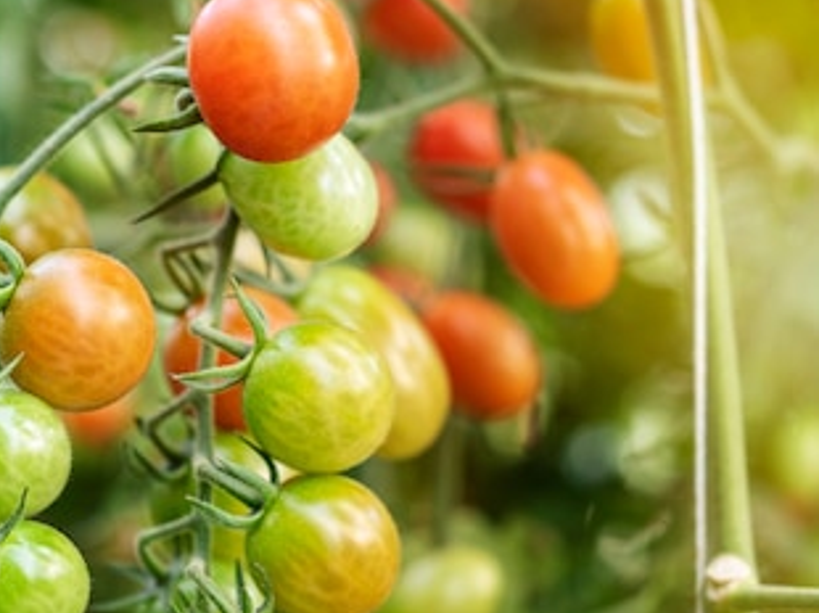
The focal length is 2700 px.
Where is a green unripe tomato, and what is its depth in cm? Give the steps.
Position in the image: (307, 199)
Opposite edges: (225, 191), (376, 207)
Size in pixels = sqrt((376 - 225)^2 + (207 - 191)^2) = 152 px
True size ≈ 2.5 cm
Distance from the camera = focal length * true size / size in pixels = 2700 * 2.5 / 152 = 44.4 cm
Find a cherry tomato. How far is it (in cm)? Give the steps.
Position in the image: (394, 350)
Opposite edges: (336, 265), (437, 434)
Size in pixels = sqrt((437 - 336)^2 + (434 - 265)^2) = 197 px
True size ≈ 3.7 cm
Distance from the camera = focal length * true size / size in pixels = 2700 * 3.7 / 197 = 50.7 cm
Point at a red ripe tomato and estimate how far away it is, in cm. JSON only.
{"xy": [273, 67], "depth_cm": 41.8}
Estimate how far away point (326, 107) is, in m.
0.432
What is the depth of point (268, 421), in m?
0.441
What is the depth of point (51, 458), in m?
0.429
